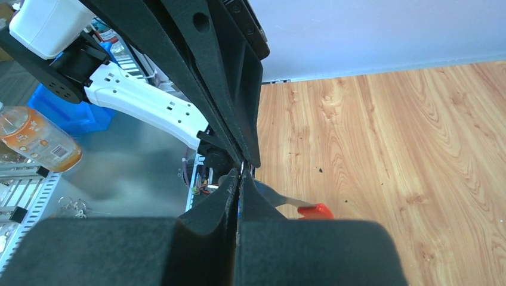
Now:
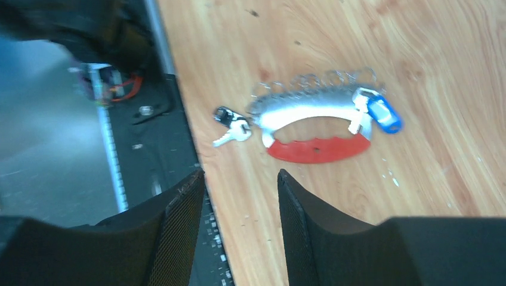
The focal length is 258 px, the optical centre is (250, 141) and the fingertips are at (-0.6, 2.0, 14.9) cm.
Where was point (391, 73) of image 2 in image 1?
[410, 248]
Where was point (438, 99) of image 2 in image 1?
[445, 283]
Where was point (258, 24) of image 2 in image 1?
[321, 178]
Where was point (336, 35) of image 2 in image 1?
[375, 206]
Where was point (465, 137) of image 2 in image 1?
out of view
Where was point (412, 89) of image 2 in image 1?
[425, 267]
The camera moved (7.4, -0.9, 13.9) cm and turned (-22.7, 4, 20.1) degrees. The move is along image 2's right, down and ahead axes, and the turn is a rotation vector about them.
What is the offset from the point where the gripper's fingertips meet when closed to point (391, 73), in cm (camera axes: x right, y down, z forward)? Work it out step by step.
In image 1: (410, 248)
Lens distortion: small, but the parallax is too slight for a reliable depth
Depth ≈ 29.3 cm
Right of the camera = (x − centre x) × depth ÷ focal length = (391 − 250) × 29.3 ÷ 258 = 16.0 cm
Down from the camera = (y − centre y) × depth ÷ focal length = (73 − 141) × 29.3 ÷ 258 = -7.7 cm
From the fingertips = (right, down, depth) − fingertips = (16.0, -7.7, 29.3) − (-0.6, 2.0, 14.9) = (16.6, -9.7, 14.4) cm
Would closing now pinch that exact spot? no
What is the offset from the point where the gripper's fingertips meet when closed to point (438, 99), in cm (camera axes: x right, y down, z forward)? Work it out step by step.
In image 1: (445, 283)
Lens distortion: small
Without the rotation = (445, 283) rotated by (22.7, -4, -20.1) degrees = (421, 106)
Disparity in x = 421 − 438 = -17 px
Pixels from centre = 421 − 250 = 171 px
Depth = (focal length × move right − pixels from centre × move ahead) ÷ disparity = (258 × 7.4 − 171 × 13.9) ÷ (-17) = (1909.2 − 2376.9) ÷ (-17) = -467.7 ÷ (-17) = 27.5 cm
Right of the camera ≈ 20.3 cm
Down from the camera ≈ -4.5 cm
From the fingertips = (right, down, depth) − fingertips = (20.3, -4.5, 27.5) − (-0.6, 2.0, 14.9) = (20.9, -6.5, 12.6) cm
Would closing now pinch that exact spot? no
